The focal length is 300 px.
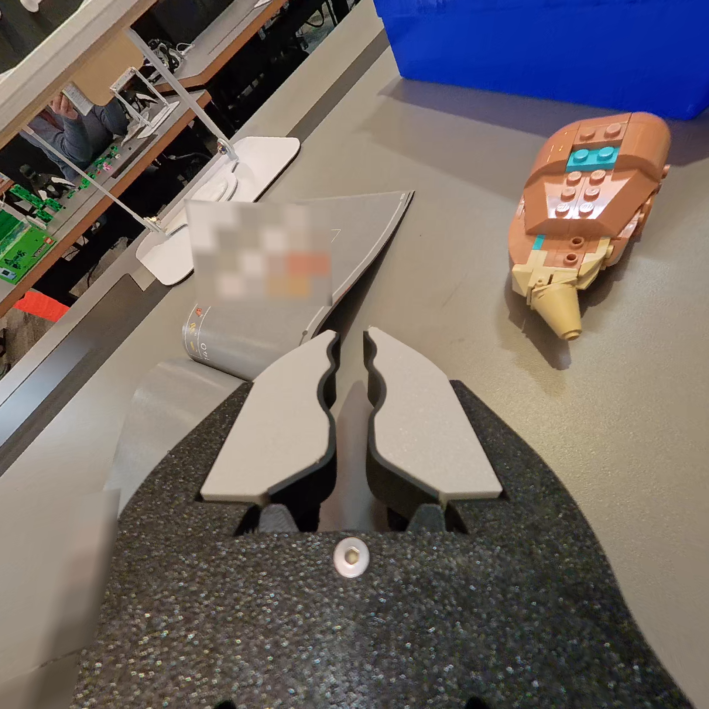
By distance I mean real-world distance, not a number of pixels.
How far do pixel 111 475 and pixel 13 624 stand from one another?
0.11m

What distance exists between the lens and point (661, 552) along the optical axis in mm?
98

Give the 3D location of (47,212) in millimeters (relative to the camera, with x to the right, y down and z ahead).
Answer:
(-1433, -663, 1388)

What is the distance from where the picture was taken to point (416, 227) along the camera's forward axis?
0.690 feet

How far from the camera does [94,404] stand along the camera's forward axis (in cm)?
28.1

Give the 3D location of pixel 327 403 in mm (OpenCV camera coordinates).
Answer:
(-9, 17, 103)

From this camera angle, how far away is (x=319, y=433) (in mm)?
77

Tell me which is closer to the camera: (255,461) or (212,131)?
(255,461)

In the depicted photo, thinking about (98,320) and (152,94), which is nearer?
(98,320)

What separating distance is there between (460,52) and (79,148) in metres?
2.01

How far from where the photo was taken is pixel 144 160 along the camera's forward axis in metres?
1.20

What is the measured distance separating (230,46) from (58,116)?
0.84m

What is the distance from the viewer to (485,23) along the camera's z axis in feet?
0.65

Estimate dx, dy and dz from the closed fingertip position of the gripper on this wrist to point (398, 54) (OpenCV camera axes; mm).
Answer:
(44, -280, 143)

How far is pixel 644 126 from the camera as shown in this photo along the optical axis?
0.11 metres

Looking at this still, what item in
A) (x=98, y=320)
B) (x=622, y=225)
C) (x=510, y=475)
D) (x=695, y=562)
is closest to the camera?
(x=510, y=475)

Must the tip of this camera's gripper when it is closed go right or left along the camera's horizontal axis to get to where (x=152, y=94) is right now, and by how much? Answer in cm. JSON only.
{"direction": "left", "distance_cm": 105.1}

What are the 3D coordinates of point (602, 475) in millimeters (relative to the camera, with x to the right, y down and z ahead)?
(94, 46, 112)

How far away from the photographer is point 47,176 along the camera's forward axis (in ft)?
4.72

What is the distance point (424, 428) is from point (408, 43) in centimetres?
35.0

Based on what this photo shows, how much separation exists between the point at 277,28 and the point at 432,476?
2.11 metres

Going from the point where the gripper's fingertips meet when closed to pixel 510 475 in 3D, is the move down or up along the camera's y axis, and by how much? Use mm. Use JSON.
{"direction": "down", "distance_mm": 37}

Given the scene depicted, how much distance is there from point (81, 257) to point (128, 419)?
5.139ft

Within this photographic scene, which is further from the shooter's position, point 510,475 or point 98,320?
point 98,320

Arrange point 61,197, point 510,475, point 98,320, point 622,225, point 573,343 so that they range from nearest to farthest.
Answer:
1. point 510,475
2. point 622,225
3. point 573,343
4. point 98,320
5. point 61,197

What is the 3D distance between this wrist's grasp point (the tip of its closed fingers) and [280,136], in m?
0.37

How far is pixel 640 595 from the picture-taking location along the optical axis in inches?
3.76
